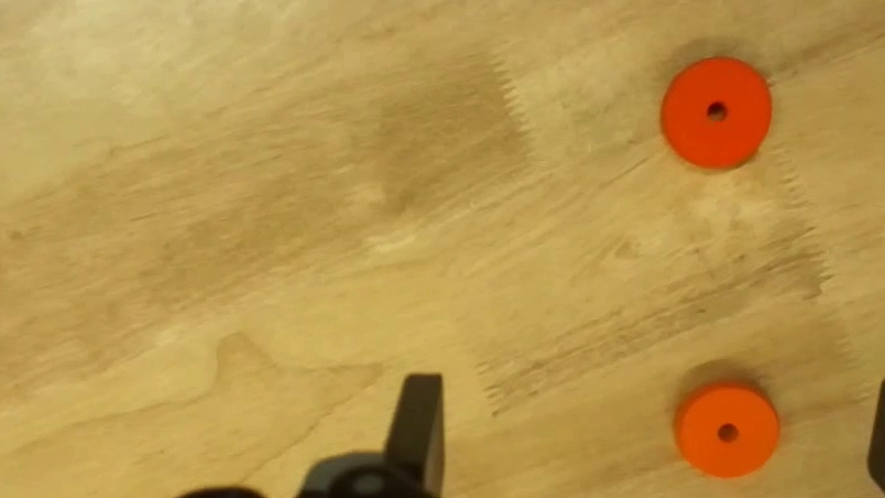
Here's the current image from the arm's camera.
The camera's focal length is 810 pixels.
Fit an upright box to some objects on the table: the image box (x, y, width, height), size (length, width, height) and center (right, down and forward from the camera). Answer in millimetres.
- orange round disc: [675, 383, 104, 95], [35, 33, 15], [102, 65, 285] mm

